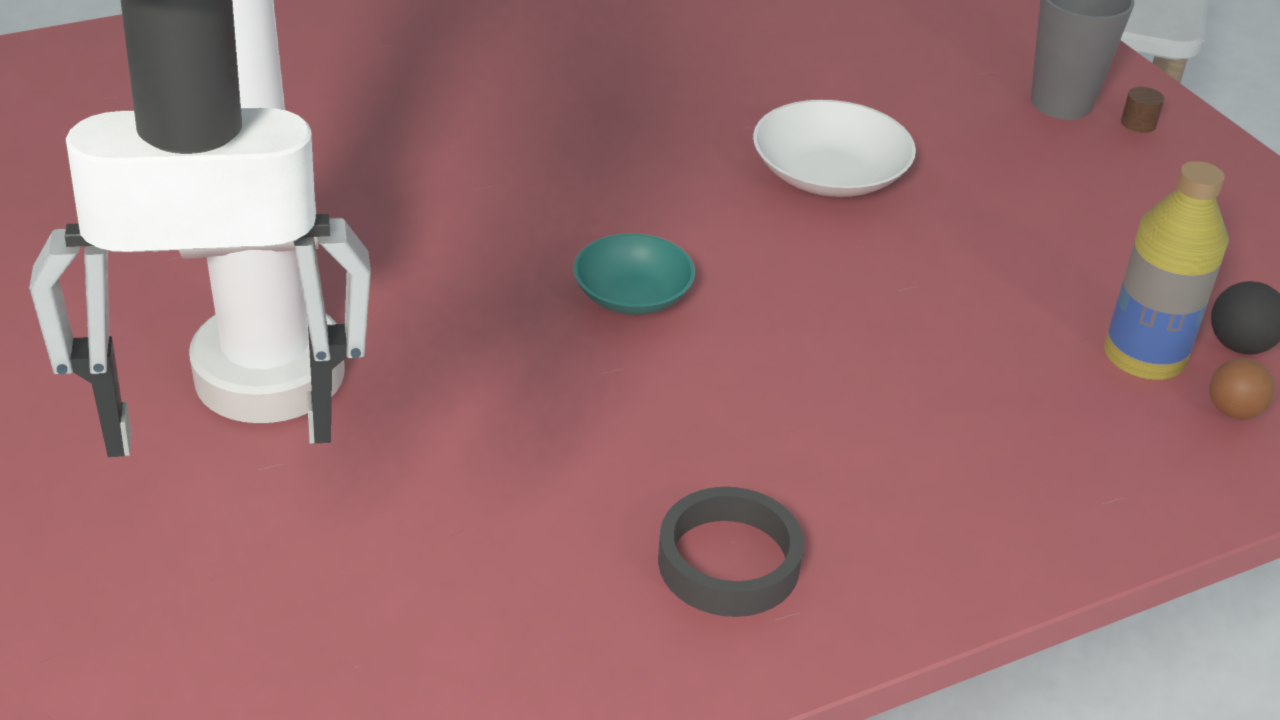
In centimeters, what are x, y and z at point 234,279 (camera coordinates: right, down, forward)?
(-27.4, -5.4, 109.7)

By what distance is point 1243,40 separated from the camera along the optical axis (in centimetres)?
337.4

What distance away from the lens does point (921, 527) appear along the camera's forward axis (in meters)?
1.105

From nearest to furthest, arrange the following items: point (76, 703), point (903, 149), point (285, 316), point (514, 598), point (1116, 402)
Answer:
point (76, 703), point (514, 598), point (285, 316), point (1116, 402), point (903, 149)

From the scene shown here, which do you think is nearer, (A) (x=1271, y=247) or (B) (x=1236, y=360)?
(B) (x=1236, y=360)

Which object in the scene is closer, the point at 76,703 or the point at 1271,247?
the point at 76,703

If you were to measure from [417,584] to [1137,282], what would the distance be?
0.570m

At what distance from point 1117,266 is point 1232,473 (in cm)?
24.6

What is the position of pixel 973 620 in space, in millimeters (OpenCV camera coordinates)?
(214, 167, 1044)

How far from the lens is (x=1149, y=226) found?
1.179 metres

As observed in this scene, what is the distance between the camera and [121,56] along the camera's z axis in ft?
5.034

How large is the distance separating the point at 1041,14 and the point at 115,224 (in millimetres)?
1043

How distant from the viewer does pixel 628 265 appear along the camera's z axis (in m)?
1.307

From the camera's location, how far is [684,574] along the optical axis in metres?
1.031

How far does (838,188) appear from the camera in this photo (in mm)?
1362

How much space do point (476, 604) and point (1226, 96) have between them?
258.8 cm

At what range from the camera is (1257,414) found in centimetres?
118.6
